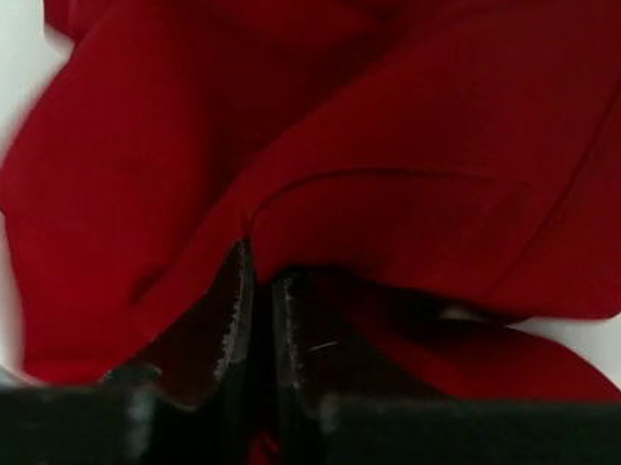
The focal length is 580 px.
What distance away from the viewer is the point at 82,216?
0.773 feet

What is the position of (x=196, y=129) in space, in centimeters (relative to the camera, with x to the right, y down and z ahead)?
(-4.5, -4.0, 22.6)

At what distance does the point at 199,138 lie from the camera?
0.740ft

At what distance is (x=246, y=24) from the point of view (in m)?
0.231

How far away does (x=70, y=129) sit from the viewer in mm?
229

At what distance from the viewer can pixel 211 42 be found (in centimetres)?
22.8

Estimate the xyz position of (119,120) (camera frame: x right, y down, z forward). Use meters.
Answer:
(-0.076, -0.044, 0.226)

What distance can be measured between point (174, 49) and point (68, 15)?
0.080 meters

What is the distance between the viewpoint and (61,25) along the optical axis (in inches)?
10.84

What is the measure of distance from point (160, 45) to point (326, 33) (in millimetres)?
66

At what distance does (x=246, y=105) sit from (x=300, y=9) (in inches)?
1.71

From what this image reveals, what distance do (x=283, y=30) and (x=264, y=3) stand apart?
0.013 metres

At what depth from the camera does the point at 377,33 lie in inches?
9.29

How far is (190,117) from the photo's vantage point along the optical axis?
225 mm
